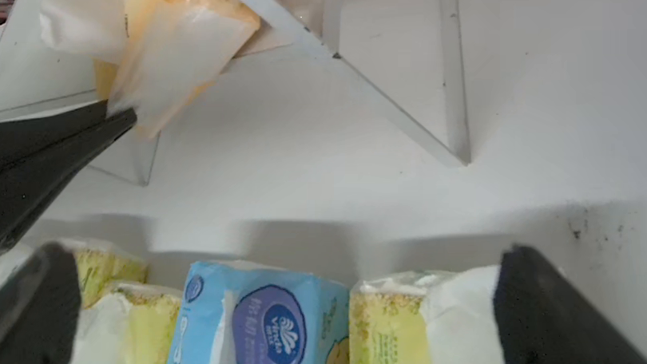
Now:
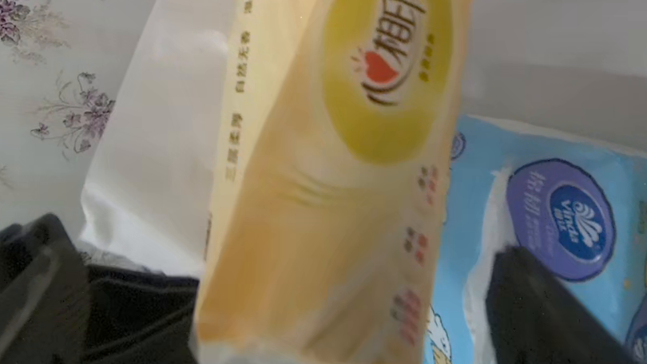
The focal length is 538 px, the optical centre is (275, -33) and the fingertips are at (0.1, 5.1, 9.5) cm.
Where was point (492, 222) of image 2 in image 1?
[220, 347]
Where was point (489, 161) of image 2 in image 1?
[221, 296]
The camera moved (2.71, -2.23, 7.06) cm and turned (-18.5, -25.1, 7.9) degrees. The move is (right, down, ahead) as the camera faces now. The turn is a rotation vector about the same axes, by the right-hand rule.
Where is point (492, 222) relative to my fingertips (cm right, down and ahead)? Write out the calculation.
In image 1: (220, 347)
Lens distortion: small, but non-square pixels can throw off triangulation
Depth by eye: about 23.7 cm
Right of the camera: about 9.6 cm
Down from the camera: about 10.5 cm
From the fingertips = (right, down, depth) - fingertips = (9.6, 10.5, 23.7) - (0.1, 5.1, 9.5) = (9.5, 5.4, 14.2) cm
Between the fingers? no
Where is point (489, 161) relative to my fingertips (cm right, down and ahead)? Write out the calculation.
In image 1: (221, 296)
Lens distortion: small, but non-square pixels can throw off triangulation
Depth by eye: about 25.1 cm
Right of the camera: about 10.0 cm
Down from the camera: about 8.4 cm
From the fingertips = (right, down, depth) - fingertips = (10.0, 8.4, 25.1) - (0.1, 5.1, 9.5) = (9.9, 3.3, 15.6) cm
Between the fingers? no
